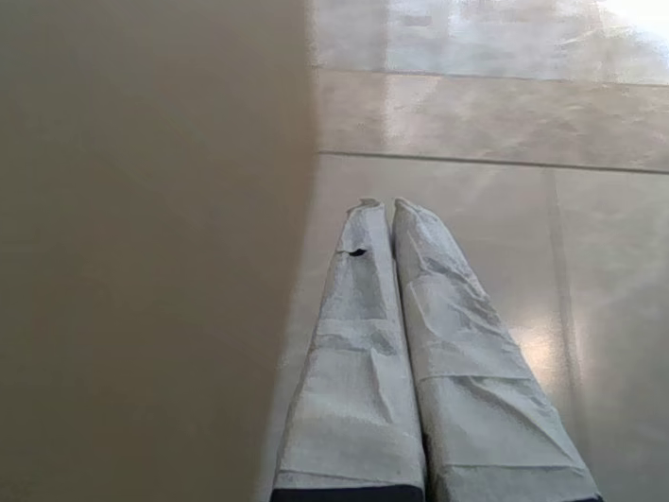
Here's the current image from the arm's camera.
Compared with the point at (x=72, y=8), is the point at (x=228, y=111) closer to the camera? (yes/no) no
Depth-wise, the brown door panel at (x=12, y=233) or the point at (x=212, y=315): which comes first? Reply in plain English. The brown door panel at (x=12, y=233) is closest.
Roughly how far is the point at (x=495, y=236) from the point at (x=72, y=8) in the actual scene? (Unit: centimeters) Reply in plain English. Estimated: 81.3cm.
